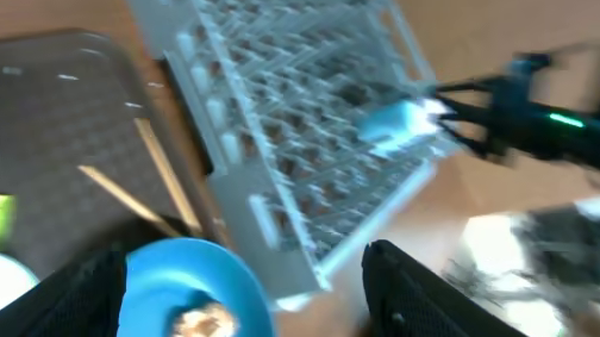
Along the gripper's forward direction, how far do the fingertips have left to the blue plate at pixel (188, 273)? 19.9 centimetres
how much left or right till im lined up with the blue plate 5.7 centimetres to the left
